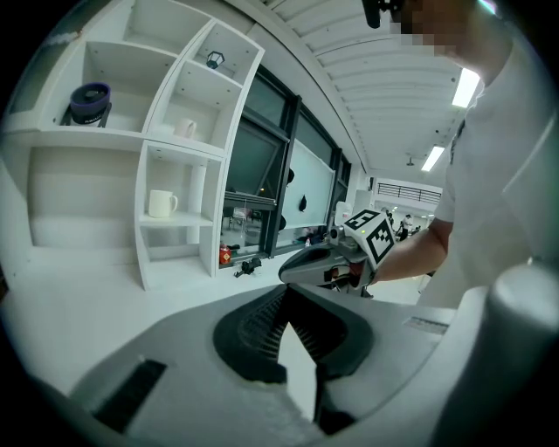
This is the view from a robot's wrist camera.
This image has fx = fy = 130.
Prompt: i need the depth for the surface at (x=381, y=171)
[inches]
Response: 144.4 in

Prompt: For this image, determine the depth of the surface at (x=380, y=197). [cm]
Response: 587.0 cm

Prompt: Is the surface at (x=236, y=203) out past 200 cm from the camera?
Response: no

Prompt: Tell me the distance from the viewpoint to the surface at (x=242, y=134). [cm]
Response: 113.2 cm

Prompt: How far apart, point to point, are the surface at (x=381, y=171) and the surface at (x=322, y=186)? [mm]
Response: 2994 mm

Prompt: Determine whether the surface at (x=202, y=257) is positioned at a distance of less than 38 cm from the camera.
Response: no

